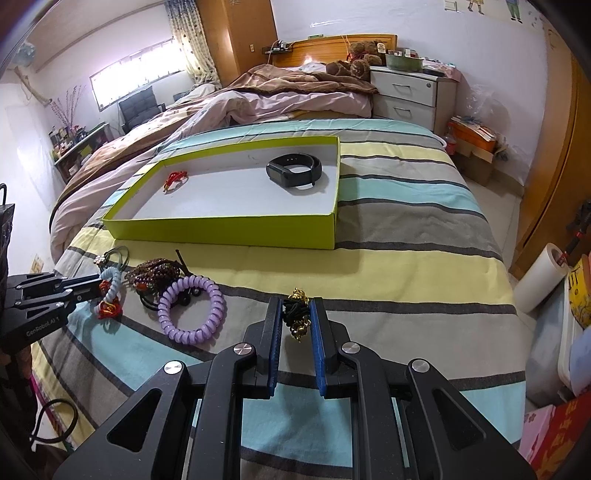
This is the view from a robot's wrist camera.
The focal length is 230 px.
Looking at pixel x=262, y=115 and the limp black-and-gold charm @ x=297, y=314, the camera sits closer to the limp black-and-gold charm @ x=297, y=314.
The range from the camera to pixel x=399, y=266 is 15.1 cm.
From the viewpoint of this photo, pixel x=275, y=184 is 24.3 cm away.
